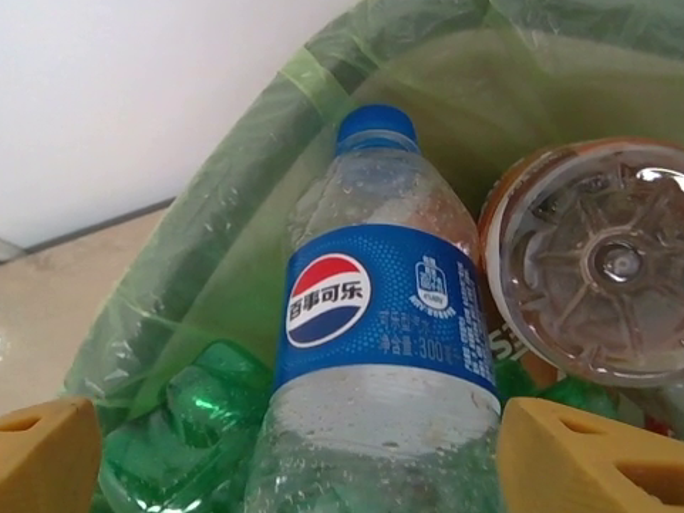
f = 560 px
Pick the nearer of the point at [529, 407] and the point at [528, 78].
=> the point at [529, 407]
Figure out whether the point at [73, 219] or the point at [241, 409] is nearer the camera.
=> the point at [241, 409]
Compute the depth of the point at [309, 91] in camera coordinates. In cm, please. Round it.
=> 19 centimeters
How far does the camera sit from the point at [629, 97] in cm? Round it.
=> 19 centimeters
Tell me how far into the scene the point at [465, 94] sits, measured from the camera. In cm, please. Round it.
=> 22 centimeters
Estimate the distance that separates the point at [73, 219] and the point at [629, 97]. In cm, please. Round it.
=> 63 centimeters
